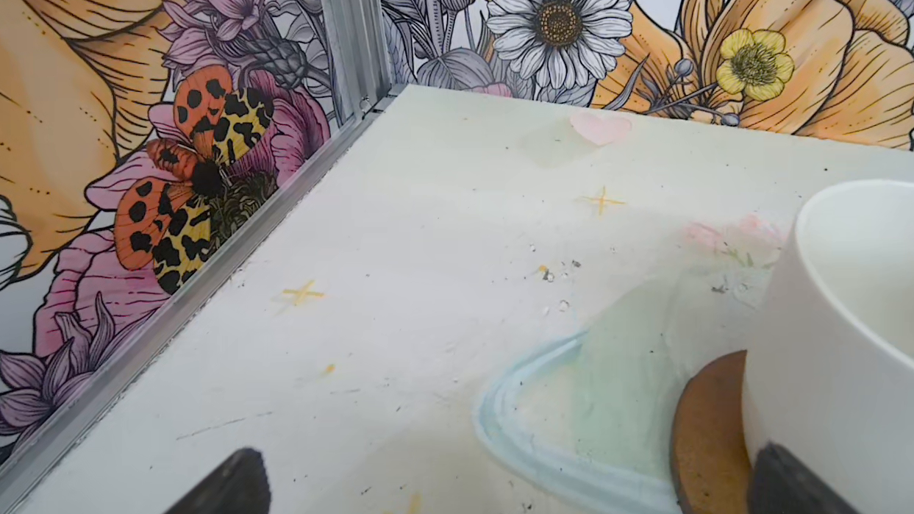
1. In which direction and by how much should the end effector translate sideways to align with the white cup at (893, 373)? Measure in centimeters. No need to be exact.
right: 8 centimeters
